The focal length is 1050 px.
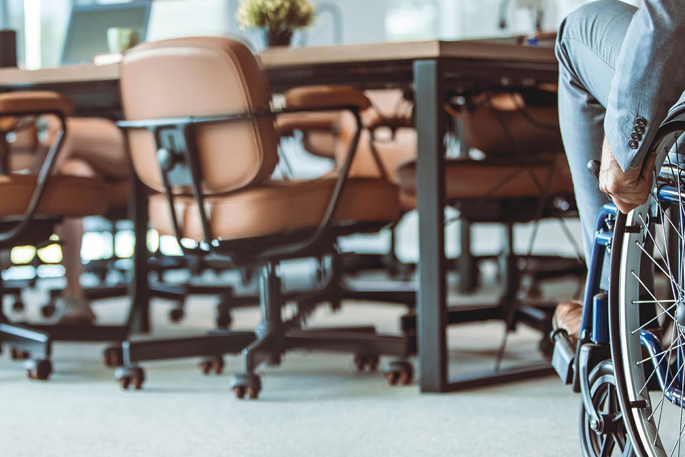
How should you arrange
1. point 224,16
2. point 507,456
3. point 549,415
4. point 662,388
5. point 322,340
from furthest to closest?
point 224,16, point 322,340, point 549,415, point 507,456, point 662,388

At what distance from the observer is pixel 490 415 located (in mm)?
2218

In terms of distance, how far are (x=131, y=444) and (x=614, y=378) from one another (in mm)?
959

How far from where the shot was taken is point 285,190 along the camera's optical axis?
2.41 m

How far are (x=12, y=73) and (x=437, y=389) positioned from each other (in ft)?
4.90

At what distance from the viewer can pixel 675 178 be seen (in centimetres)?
149

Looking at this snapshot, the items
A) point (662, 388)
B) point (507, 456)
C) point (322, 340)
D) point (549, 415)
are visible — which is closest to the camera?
point (662, 388)

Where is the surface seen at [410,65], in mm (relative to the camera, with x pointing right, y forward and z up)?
(170, 2627, 406)

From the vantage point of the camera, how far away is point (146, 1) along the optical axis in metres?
3.71

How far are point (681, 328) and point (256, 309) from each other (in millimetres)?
2880

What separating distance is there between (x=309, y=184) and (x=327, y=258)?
5.30 feet

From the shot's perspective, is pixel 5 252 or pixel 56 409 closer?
pixel 56 409

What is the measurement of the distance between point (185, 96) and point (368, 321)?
1665mm

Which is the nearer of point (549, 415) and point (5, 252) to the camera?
point (549, 415)

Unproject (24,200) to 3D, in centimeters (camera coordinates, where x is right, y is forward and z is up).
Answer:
(-85, 282, 7)

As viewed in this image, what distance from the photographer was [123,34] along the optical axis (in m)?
3.36

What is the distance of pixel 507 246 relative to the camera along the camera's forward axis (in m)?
3.36

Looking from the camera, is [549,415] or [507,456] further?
[549,415]

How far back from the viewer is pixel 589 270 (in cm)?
163

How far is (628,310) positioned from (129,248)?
205 inches

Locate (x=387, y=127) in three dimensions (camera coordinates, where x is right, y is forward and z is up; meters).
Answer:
(0.17, 3.92, 0.38)

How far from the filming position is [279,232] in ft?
8.03

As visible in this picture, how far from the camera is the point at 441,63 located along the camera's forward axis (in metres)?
2.45
